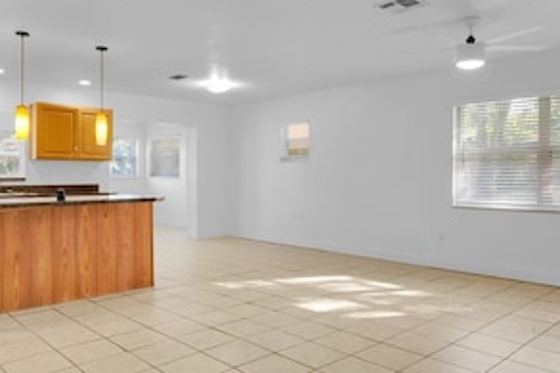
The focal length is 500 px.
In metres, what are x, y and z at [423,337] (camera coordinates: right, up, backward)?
(1.04, -1.11, -3.76)

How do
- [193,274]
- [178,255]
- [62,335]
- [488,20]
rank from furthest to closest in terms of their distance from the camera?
[178,255] → [193,274] → [488,20] → [62,335]

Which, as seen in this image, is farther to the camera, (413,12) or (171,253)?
(171,253)

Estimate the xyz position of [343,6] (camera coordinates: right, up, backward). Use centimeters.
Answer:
(49, 144, -403)

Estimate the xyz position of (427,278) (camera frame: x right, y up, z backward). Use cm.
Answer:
(167, -106, -589)

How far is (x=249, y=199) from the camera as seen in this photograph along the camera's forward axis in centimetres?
931

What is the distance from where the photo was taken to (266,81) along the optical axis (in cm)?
710

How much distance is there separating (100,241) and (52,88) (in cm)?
323

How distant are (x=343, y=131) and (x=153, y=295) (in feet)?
13.0

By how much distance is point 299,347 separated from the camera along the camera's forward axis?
138 inches

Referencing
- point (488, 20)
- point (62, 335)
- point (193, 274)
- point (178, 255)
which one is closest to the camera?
point (62, 335)

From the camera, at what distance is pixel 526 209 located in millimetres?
5763

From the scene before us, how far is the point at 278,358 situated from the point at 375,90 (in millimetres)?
4809

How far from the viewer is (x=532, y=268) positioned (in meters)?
5.73

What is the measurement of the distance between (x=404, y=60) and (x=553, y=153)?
189cm

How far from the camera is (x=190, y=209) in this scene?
921 cm

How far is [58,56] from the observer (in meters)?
5.38

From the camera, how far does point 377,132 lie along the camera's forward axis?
718 centimetres

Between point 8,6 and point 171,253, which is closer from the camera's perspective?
point 8,6

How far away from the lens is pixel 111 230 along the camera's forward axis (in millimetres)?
5001

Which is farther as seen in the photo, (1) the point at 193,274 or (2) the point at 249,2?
(1) the point at 193,274

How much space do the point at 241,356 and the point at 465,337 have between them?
1680 mm

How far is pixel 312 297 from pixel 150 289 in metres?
1.70
